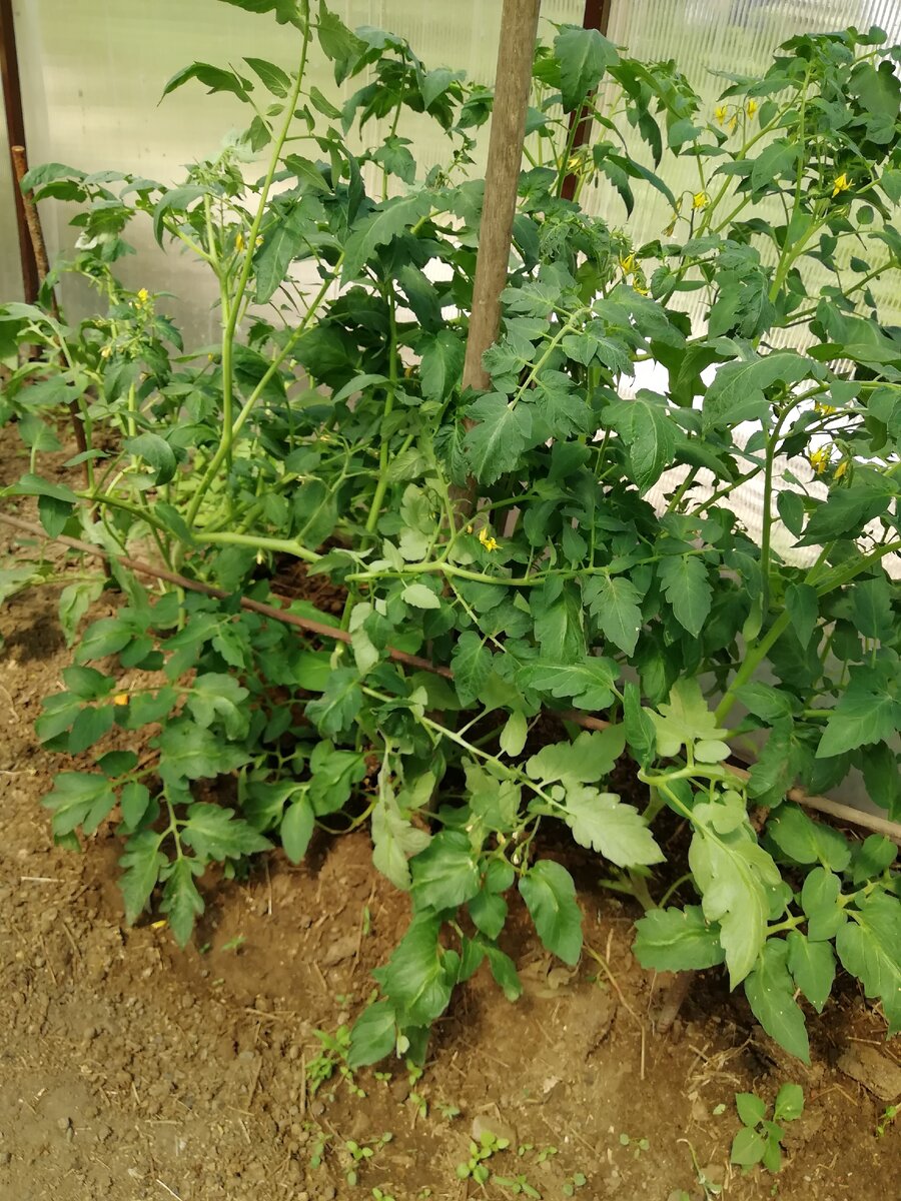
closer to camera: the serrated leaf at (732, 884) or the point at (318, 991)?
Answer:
the serrated leaf at (732, 884)
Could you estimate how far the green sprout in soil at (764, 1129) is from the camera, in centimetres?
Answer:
97.7 cm
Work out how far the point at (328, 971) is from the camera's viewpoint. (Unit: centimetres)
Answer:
105.2 cm
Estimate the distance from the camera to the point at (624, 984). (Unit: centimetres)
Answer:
105.3 cm
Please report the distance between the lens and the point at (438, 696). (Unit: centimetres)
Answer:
99.9 cm
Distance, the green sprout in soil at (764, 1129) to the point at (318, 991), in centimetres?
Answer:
33.3 cm
